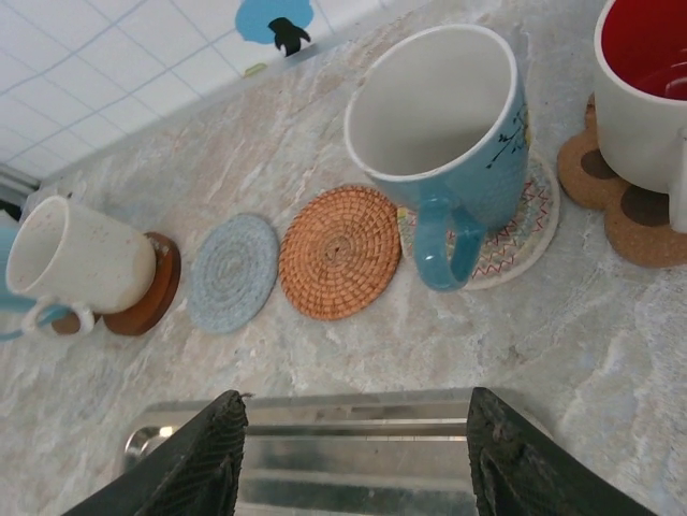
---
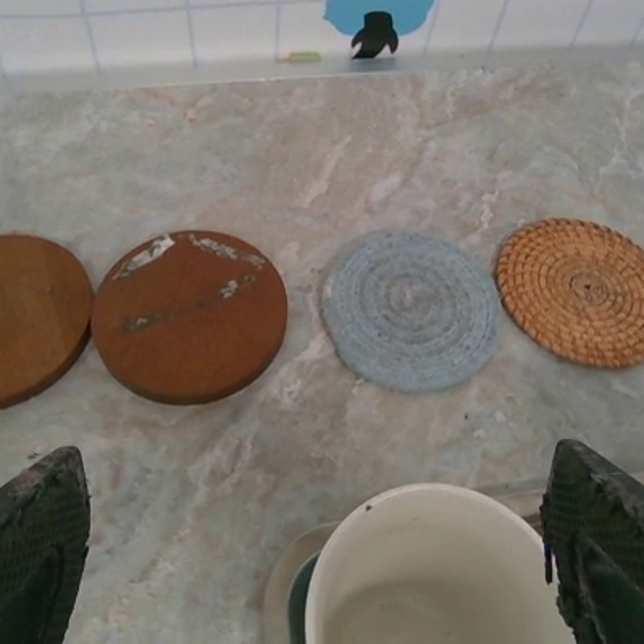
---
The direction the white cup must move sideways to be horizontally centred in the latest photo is left.
